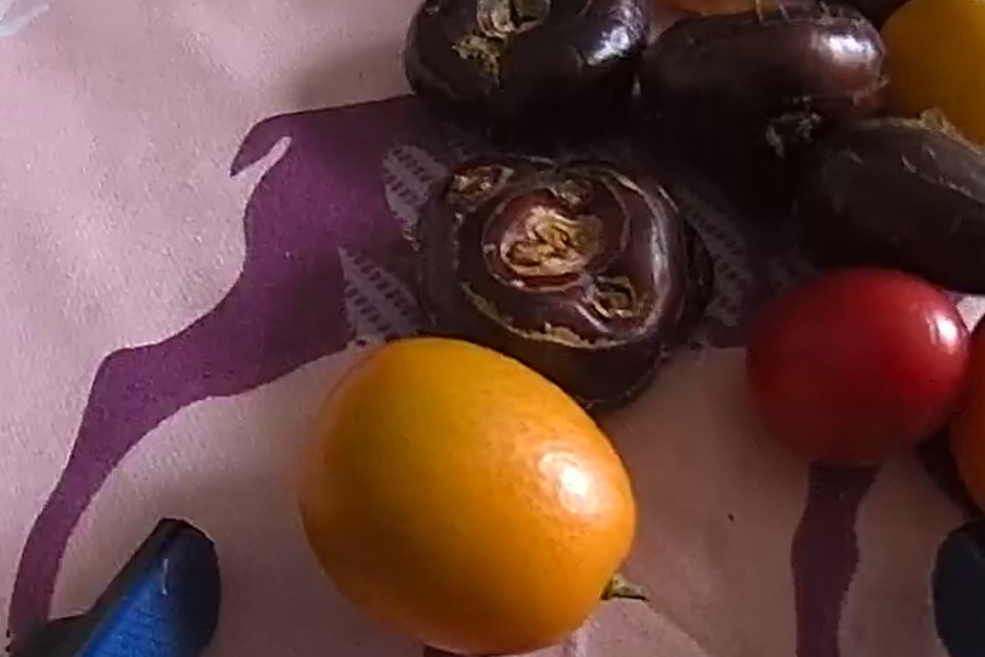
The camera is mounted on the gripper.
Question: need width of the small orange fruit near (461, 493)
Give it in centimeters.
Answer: 3.8 centimeters

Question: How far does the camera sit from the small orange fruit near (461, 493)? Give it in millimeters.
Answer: 88 millimeters

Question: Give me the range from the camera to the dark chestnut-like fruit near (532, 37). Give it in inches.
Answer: 5.8 inches

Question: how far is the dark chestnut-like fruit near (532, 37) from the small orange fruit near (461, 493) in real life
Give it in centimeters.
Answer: 8.8 centimeters

